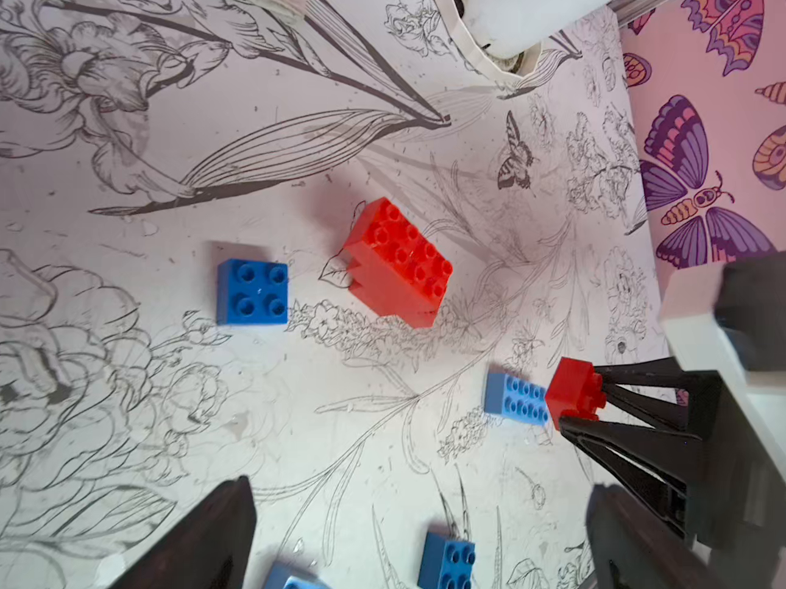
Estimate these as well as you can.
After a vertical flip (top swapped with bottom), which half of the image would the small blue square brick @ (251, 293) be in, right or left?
Left.

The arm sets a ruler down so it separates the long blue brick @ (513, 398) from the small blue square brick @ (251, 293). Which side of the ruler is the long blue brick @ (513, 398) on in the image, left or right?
Right.

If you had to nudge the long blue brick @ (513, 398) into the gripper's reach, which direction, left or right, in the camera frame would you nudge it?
Left.

